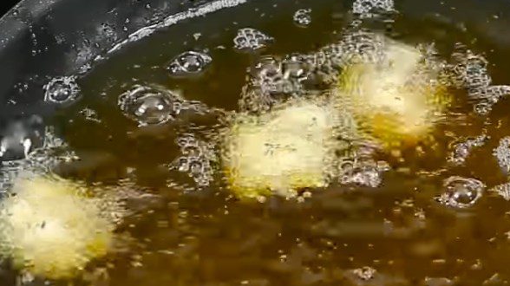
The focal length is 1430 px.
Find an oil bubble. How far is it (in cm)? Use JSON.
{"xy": [148, 106], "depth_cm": 51.9}
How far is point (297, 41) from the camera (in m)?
0.54
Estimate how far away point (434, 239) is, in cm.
48.2
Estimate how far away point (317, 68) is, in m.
0.54
